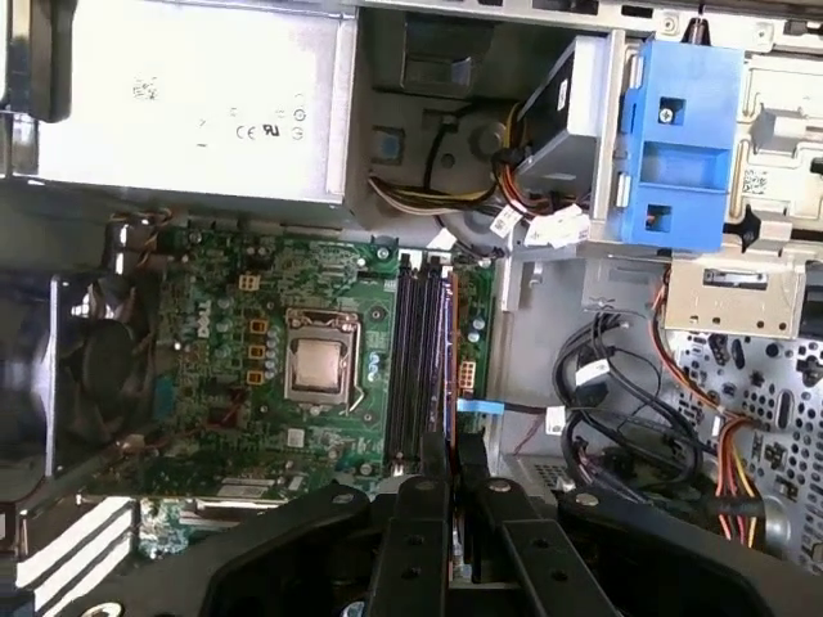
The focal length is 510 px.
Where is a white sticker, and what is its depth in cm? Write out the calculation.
Pixel: (509, 217)
Endpoints: (494, 232), (515, 211)
Apparent span = √((515 − 494)² + (232 − 211)²) = 30 px
Physical span ≈ 2.0 cm
Distance = focal length × physical span / apparent span = 510 × 2.0 / 30 = 34.0 cm
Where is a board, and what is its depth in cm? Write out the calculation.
Pixel: (238, 440)
Endpoints: (234, 498), (255, 234)
Apparent span = √((255 − 234)² + (498 − 234)²) = 265 px
Physical span ≈ 17.5 cm
Distance = focal length × physical span / apparent span = 510 × 17.5 / 265 = 33.7 cm
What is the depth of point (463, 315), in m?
0.359
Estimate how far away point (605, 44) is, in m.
0.210
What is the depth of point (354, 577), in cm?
10.8
